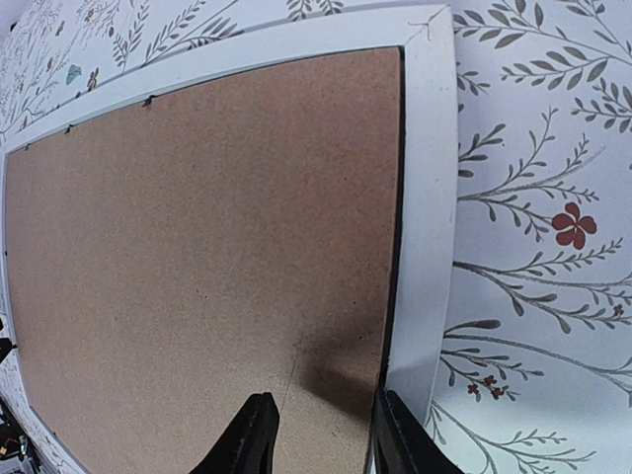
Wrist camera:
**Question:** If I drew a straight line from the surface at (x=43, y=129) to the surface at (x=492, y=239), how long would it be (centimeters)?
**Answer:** around 30.6 cm

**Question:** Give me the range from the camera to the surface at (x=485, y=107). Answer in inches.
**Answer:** around 3.6 in

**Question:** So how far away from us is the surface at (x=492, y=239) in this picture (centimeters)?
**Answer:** around 9.4 cm

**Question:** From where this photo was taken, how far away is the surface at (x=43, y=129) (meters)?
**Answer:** around 0.200 m

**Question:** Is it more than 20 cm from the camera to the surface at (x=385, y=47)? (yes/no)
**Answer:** no

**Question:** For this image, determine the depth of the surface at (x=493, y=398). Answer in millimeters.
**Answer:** around 95 mm

